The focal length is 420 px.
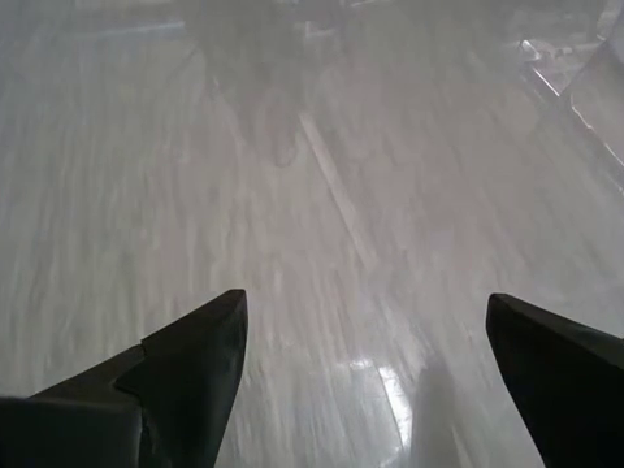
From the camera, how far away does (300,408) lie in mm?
125

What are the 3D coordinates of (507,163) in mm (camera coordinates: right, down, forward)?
(88, -32, 186)

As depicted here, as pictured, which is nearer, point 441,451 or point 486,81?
point 441,451

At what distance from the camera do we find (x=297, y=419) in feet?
0.40

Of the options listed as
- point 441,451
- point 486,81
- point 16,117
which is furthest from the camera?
point 486,81

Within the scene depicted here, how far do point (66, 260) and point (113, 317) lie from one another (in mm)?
31

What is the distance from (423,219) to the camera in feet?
0.55

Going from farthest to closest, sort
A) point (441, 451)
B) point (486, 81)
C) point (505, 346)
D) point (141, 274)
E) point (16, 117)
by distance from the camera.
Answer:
point (486, 81), point (16, 117), point (141, 274), point (441, 451), point (505, 346)

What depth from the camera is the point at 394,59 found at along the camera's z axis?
230 mm

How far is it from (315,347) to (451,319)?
1.88 inches

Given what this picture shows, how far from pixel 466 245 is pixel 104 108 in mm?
173

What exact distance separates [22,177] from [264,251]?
10.6 cm

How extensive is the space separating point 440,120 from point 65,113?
175mm

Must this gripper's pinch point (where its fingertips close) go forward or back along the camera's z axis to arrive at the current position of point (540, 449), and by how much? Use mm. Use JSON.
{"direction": "back", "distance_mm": 25}

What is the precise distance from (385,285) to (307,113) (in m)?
0.10

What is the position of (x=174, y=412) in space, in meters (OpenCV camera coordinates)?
(-0.022, 0.028, 0.067)

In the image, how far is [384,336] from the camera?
138mm

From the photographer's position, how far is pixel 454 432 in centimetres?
12.2

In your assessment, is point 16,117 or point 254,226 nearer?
point 254,226

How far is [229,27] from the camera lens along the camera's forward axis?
24.2 cm

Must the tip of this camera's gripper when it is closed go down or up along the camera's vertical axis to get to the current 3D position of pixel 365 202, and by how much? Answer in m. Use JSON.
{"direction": "up", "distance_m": 0.032}

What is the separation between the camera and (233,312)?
92 mm

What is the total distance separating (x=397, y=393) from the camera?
0.13 metres

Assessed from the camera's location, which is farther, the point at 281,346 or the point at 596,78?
the point at 596,78

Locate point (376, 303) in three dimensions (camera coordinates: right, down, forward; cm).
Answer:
(2.2, 2.4, 14.5)

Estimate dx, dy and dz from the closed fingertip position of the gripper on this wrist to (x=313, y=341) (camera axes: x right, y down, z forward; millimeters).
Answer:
(-14, 16, 28)

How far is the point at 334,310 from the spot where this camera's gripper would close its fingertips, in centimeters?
3.6
